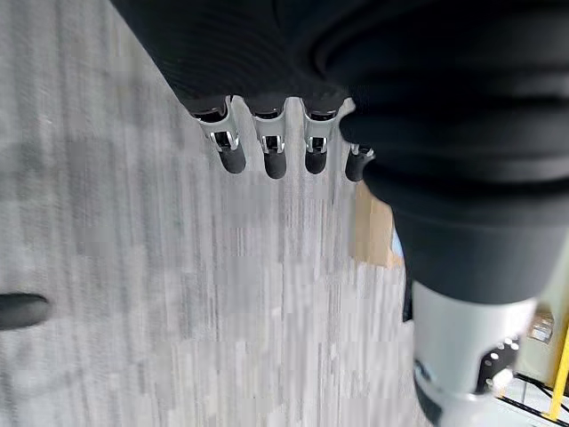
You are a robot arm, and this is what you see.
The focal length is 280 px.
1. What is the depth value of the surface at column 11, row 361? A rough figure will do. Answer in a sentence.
From the viewpoint of this photo, the surface at column 11, row 361 is 17 inches away.
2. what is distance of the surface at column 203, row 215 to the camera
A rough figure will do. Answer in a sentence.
The surface at column 203, row 215 lies at roughly 24 inches from the camera.
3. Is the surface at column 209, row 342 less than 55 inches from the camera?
yes
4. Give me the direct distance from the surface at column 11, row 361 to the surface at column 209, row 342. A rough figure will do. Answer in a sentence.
The surface at column 209, row 342 lies at a distance from the surface at column 11, row 361 of about 14 inches.
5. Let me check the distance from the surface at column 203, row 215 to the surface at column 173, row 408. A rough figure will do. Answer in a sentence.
The Euclidean distance from the surface at column 203, row 215 to the surface at column 173, row 408 measures 18 inches.
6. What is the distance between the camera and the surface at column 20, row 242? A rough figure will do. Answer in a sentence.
The camera is separated from the surface at column 20, row 242 by 17 inches.
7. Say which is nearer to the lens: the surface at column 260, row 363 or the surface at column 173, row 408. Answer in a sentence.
Of the surface at column 173, row 408 and the surface at column 260, row 363, the one nearer the lens is the surface at column 173, row 408.
